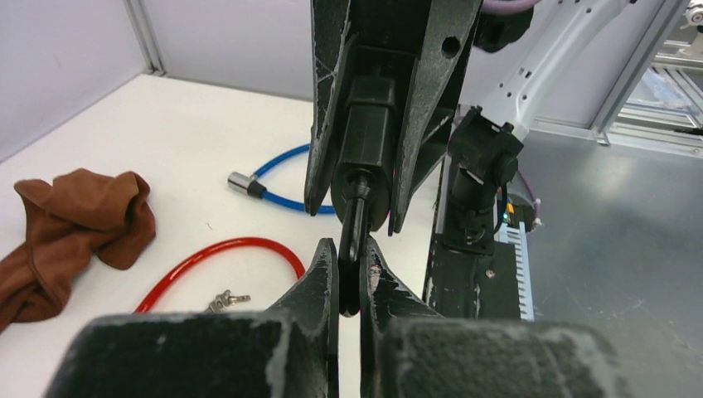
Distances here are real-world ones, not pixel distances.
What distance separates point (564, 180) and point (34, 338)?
2.505 ft

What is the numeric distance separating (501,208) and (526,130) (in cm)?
13.7

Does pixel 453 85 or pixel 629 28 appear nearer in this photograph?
pixel 453 85

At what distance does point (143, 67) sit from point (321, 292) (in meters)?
0.987

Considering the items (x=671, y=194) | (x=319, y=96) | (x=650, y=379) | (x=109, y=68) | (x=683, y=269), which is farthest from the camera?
(x=109, y=68)

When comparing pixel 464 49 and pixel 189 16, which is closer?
pixel 464 49

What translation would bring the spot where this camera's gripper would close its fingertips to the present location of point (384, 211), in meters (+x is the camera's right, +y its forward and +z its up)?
(0.013, 0.001, 0.014)

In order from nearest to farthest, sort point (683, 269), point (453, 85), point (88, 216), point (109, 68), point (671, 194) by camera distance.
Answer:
point (453, 85)
point (88, 216)
point (683, 269)
point (671, 194)
point (109, 68)

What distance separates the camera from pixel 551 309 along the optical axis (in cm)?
43.5

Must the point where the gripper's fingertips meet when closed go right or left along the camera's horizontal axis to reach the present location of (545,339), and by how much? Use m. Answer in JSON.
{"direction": "right", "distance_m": 0.020}

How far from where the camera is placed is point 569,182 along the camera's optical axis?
606 millimetres

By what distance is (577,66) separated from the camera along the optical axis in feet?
2.163

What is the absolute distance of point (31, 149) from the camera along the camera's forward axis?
0.611m

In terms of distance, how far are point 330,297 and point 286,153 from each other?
0.550 m

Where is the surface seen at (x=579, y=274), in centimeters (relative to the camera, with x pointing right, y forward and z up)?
(29.6, 47.3, -9.9)

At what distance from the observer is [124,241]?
1.536 feet

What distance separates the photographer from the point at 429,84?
151 mm

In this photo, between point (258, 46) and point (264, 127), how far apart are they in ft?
0.777

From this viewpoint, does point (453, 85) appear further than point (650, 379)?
No

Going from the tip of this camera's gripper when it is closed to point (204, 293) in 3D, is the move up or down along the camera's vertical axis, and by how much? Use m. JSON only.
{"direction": "down", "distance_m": 0.095}

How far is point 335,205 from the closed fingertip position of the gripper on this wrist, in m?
0.018

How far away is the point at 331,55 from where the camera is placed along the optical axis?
0.158 metres

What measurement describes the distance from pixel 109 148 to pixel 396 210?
0.664 m

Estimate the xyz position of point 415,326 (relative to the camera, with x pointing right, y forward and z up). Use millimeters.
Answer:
(6, 34, -12)

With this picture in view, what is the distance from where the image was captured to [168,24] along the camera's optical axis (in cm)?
81.1

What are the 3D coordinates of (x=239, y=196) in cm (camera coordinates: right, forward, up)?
(-18.1, 55.2, 0.6)

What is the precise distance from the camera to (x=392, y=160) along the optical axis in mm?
148
